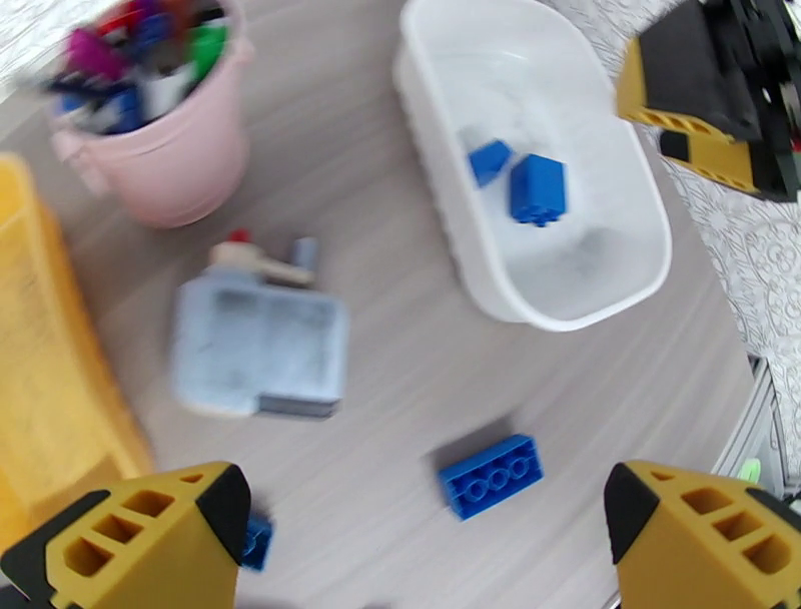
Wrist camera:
Sweeping sideways from the photo's centre, which direction gets you to the edge without ever passing the grey box at (259, 346), left or right? right
Which direction, left or right, would you tug the grey box at (259, 346) to get it nearer the middle of the image? right
